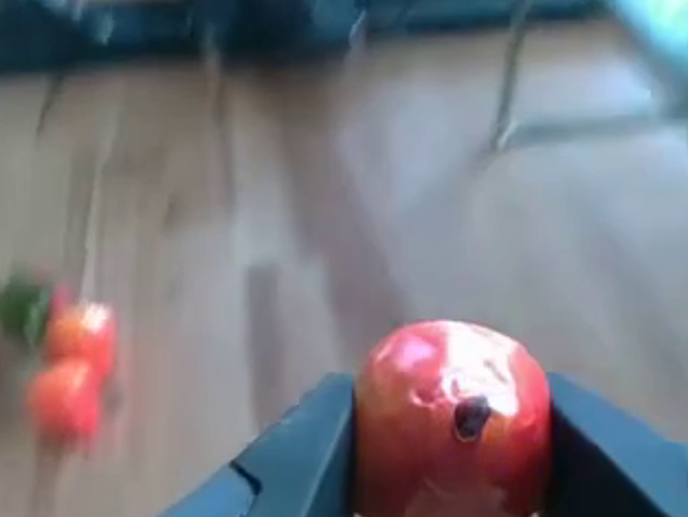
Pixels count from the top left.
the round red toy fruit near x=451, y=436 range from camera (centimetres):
8
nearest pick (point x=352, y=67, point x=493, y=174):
point x=493, y=174
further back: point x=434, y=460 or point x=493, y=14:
point x=493, y=14
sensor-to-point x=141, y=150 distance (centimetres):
48
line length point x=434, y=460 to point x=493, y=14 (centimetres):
55
